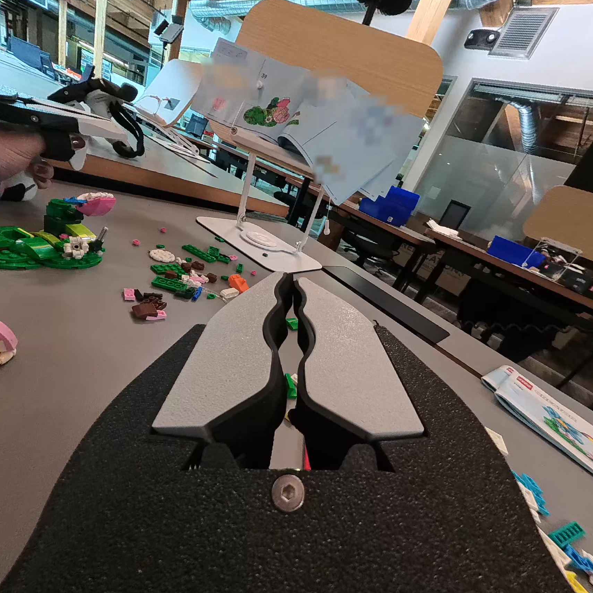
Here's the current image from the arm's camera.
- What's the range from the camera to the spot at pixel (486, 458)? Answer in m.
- approx. 0.059 m
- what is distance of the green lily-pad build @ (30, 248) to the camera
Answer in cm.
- approx. 23.7 cm
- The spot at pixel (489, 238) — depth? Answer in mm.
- approx. 3356 mm
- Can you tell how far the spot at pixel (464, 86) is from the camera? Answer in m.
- approx. 3.320 m
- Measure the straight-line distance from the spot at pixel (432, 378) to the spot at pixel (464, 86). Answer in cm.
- approx. 448.6 cm
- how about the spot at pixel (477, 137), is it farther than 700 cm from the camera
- no
